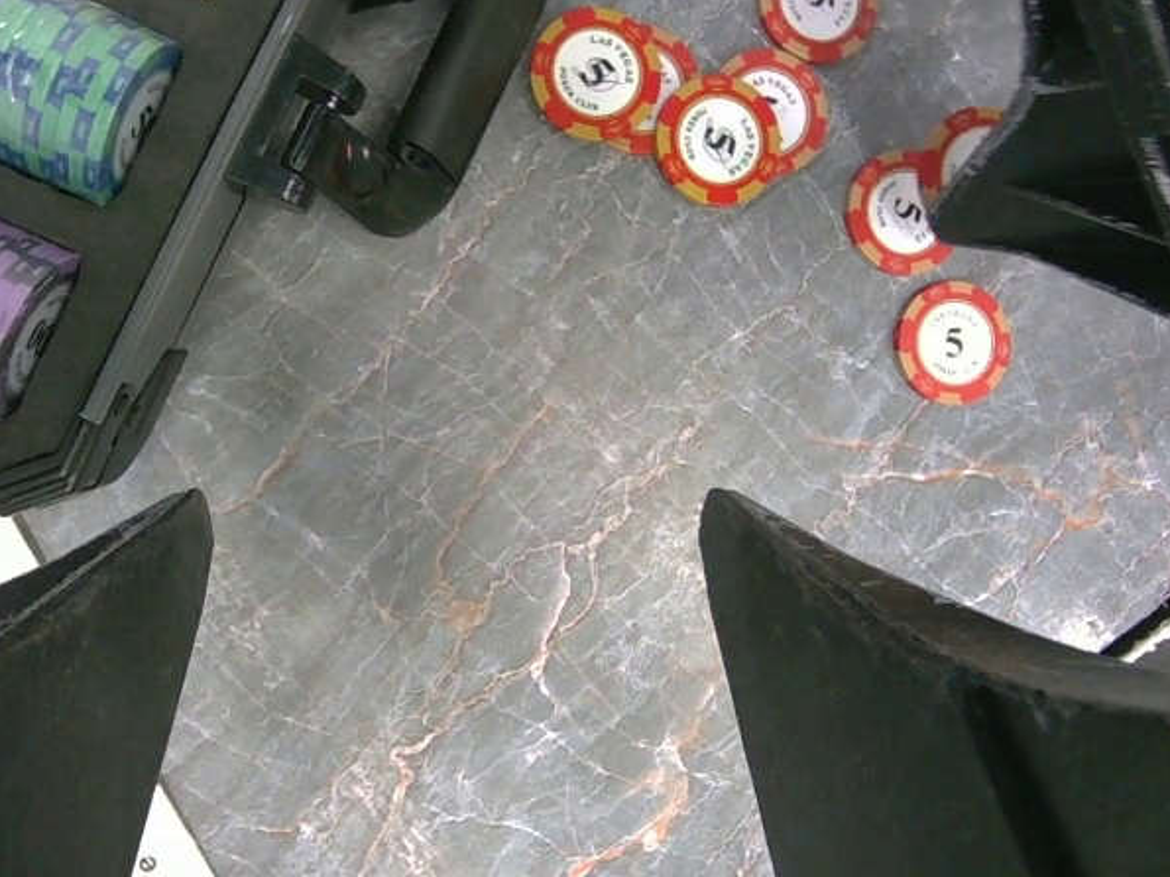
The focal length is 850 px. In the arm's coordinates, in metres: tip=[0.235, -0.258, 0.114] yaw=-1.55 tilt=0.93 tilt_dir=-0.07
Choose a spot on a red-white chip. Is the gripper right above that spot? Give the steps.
Red-white chip: at (889, 227)
Spot straight below the gripper: (416, 486)
Offset right in the picture: about 0.150 m
Offset up in the picture: about 0.080 m
Picture right, in the arm's axes = (cos(yaw), sin(yaw)) = (cos(-1.55), sin(-1.55)) = (0.021, -1.000)
Picture up, in the arm's axes = (-sin(yaw), cos(yaw)) = (1.000, 0.021)
Move = offset right * picture right + offset up * picture up = 0.150 * (0.021, -1.000) + 0.080 * (1.000, 0.021) = (0.083, -0.148) m
Target = tip + move = (0.235, -0.258) + (0.083, -0.148) = (0.318, -0.406) m
Length of the move = sqrt(0.083^2 + (-0.148)^2) = 0.170 m
Lined up (within 0.02 m)? 0.170 >= 0.02, so no
